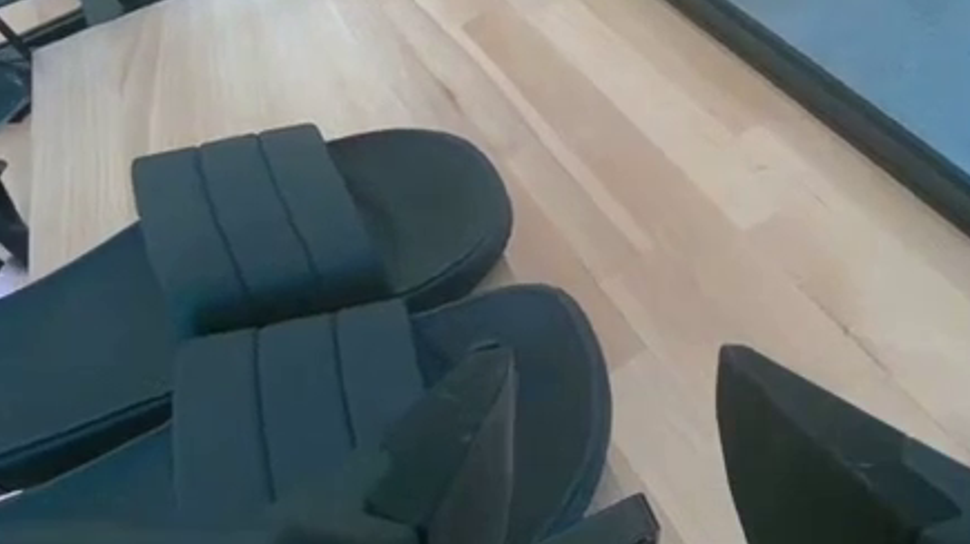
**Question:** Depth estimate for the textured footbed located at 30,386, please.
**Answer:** about 10.2 inches

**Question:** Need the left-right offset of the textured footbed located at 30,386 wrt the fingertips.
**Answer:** 7.9 inches to the left

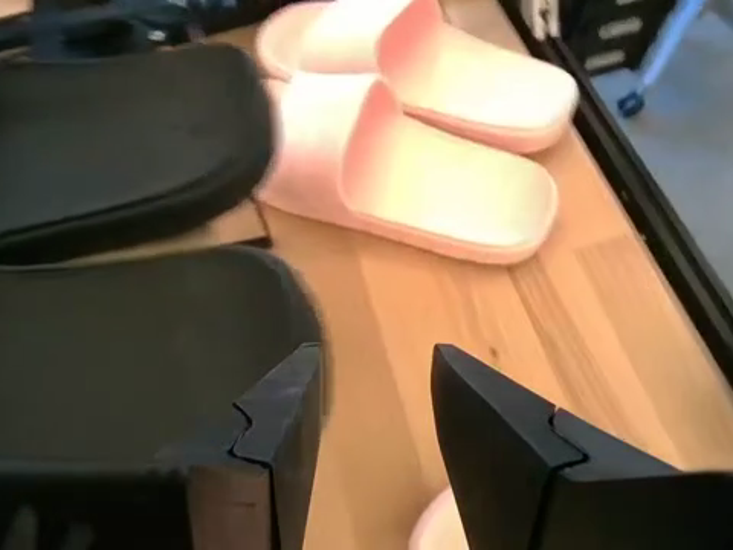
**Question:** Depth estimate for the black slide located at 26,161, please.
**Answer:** about 6.9 inches

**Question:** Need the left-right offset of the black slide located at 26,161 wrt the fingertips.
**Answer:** 4.8 inches to the left

